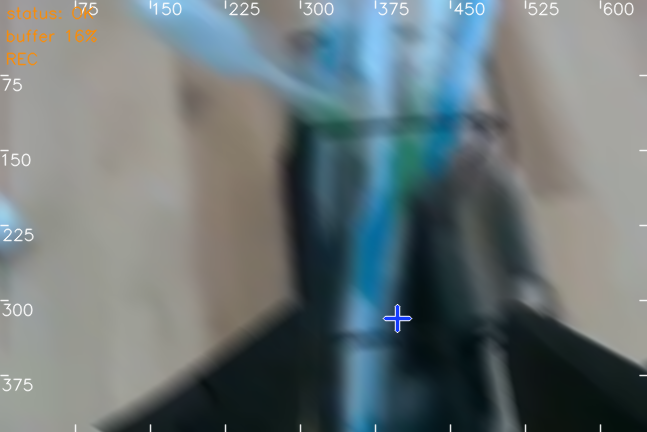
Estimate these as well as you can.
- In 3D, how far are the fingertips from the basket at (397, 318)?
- It measures 0.109 metres.
